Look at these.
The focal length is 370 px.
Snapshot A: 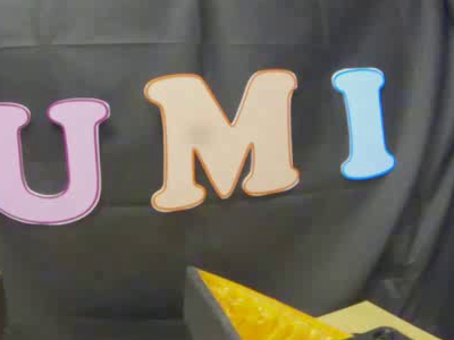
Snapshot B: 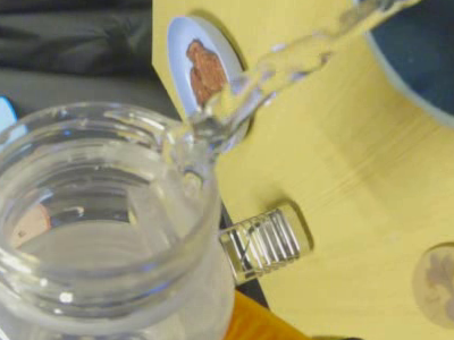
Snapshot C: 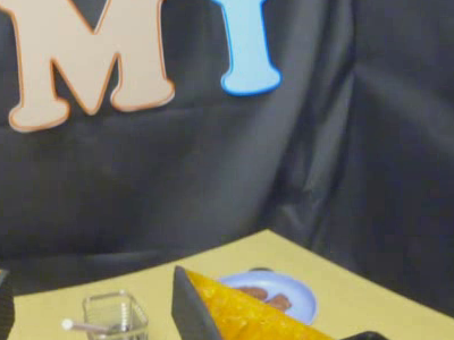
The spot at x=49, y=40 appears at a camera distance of 0.602 m.
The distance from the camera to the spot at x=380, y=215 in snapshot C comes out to 1.204 m.
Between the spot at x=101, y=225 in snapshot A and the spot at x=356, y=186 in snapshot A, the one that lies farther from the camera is the spot at x=356, y=186 in snapshot A.
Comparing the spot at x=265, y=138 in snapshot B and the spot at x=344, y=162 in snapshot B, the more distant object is the spot at x=265, y=138 in snapshot B.
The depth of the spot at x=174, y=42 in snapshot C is 0.775 m.
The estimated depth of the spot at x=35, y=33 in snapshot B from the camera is 0.946 m.
